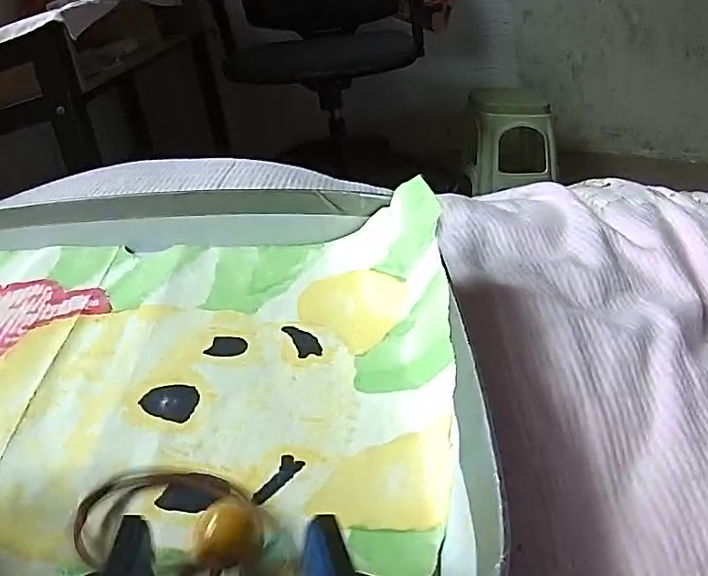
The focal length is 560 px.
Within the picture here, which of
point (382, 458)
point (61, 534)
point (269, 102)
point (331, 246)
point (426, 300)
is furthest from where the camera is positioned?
point (269, 102)

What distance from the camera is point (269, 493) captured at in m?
0.166

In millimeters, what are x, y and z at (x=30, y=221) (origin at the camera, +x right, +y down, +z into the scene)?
(-198, -49, 309)

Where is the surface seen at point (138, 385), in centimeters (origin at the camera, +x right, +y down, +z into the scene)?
(-8.5, 3.8, 20.8)

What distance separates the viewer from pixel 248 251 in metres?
0.306

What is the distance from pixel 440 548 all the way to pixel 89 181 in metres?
0.402

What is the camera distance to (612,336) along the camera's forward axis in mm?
269

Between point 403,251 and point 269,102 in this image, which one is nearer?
point 403,251

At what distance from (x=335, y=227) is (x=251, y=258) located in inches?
1.96

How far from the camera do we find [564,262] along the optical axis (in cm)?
34.5

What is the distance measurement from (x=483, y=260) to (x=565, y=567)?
0.699ft

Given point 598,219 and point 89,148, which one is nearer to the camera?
point 598,219

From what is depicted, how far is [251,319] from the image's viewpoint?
253 mm

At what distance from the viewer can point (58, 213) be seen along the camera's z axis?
0.311 meters

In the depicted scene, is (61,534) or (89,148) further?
(89,148)

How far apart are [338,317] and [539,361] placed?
3.78 inches

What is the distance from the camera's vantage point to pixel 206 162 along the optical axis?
0.443 meters

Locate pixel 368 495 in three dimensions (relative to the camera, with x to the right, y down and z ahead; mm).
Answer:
(6, 64, 168)

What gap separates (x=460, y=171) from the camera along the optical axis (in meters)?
1.903

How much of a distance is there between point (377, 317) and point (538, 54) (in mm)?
1987

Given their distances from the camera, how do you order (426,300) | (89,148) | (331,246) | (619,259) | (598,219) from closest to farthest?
(426,300) → (331,246) → (619,259) → (598,219) → (89,148)

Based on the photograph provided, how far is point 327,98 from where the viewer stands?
58.73 inches

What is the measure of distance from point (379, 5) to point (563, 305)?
1.533m
